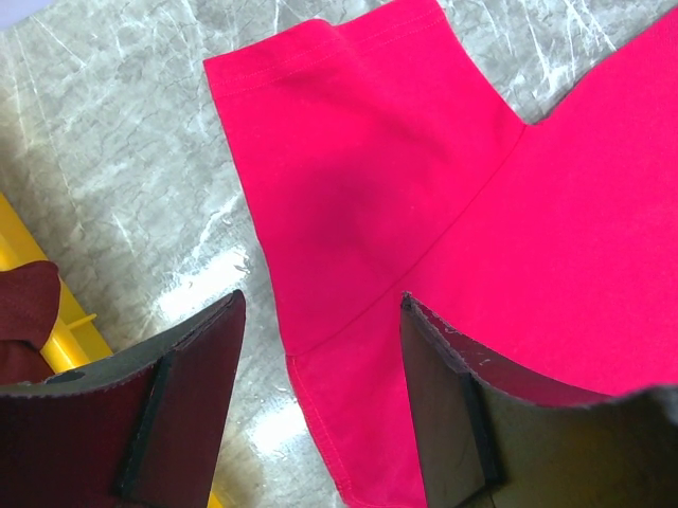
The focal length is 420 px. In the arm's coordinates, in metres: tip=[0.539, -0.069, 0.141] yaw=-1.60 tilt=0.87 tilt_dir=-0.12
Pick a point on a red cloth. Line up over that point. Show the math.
Red cloth: pixel (394, 179)
Where the gripper would land: (310, 281)
Error right in the picture ≈ 0.054 m
Error up in the picture ≈ 0.068 m
Picture right, in the arm's axes = (cos(yaw), sin(yaw)) = (cos(-1.60), sin(-1.60)) = (-0.029, -1.000)
Picture up, in the arm's axes = (-sin(yaw), cos(yaw)) = (1.000, -0.029)
Move = error right × picture right + error up × picture up = 0.054 × (-0.029, -1.000) + 0.068 × (1.000, -0.029) = (0.066, -0.056) m
Goal = tip + move = (0.539, -0.069) + (0.066, -0.056) = (0.605, -0.125) m
Length of the move = √(0.066² + (-0.056)²) = 0.087 m
Lined up before the move (within 0.02 m)? 0.087 ≥ 0.02, so no
